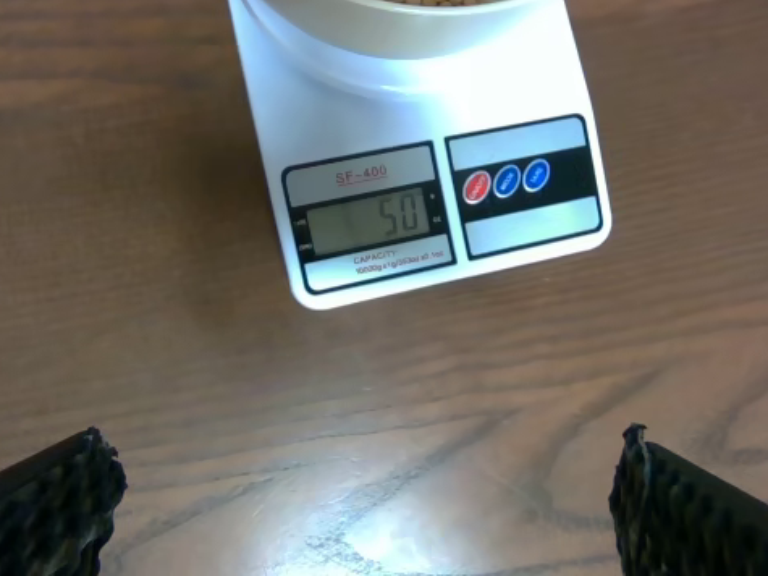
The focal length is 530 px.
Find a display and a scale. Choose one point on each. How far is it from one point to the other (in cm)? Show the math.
Display: pixel (379, 219), depth ≈ 22.6 cm
Scale: pixel (434, 165), depth ≈ 22.9 cm
Gap in the image plane ≈ 3.4 cm
Depth gap = 22.9 - 22.6 = 0.3 cm
Straight-line distance = √(gap in the image plane² + depth gap²) = √(3.4² + 0.3²) = 3.4 cm
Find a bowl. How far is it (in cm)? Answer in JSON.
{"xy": [384, 28], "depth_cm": 16.0}
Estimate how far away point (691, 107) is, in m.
0.27
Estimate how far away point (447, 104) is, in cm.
23.1
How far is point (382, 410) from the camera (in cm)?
23.8
